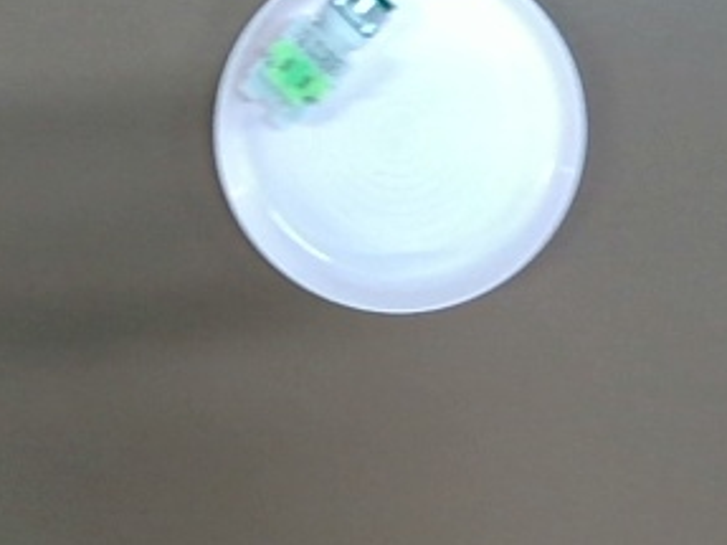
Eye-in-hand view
camera depth of the surface at (652, 292) ... 525 millimeters
distance camera to the surface at (525, 411) ... 547 millimeters
the surface at (343, 89) camera depth ... 499 millimeters
distance camera to the surface at (642, 31) ... 490 millimeters
the surface at (262, 452) / the surface at (343, 89) distance ... 209 millimeters
